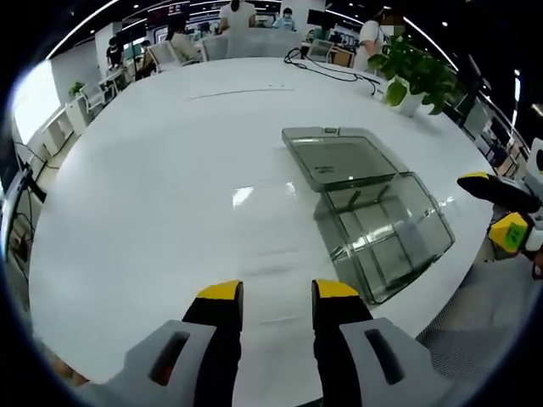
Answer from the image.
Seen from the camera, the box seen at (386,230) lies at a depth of nineteen centimetres.
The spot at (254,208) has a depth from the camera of twenty centimetres.
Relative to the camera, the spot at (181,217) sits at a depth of eighteen centimetres.
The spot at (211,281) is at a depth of fifteen centimetres.
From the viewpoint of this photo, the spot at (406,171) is twenty centimetres away.
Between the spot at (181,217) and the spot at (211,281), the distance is eight centimetres.
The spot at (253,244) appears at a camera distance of seventeen centimetres.
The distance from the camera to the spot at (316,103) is thirty-eight centimetres.
